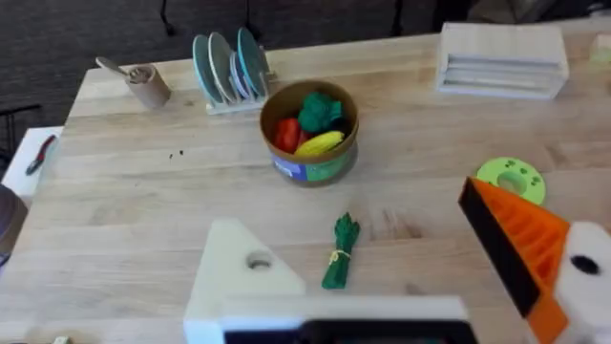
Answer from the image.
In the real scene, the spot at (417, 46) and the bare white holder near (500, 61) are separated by 0.158m, point to point.
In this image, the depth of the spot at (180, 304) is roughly 0.477m.
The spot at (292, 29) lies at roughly 2.089m from the camera.
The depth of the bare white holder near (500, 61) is 0.565m.
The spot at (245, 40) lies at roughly 0.572m from the camera.
